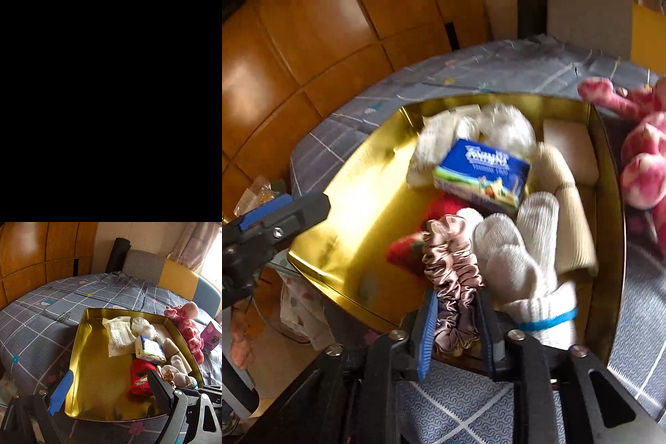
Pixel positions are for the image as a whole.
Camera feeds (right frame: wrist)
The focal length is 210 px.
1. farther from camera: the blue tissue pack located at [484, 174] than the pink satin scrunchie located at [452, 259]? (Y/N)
Y
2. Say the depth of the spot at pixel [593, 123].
17.0 cm
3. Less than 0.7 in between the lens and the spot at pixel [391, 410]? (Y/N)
N
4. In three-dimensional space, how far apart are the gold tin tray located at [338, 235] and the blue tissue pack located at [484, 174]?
18.6 cm
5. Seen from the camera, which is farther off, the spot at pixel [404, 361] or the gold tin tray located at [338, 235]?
The gold tin tray located at [338, 235]
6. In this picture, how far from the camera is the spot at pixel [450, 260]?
11.5 cm
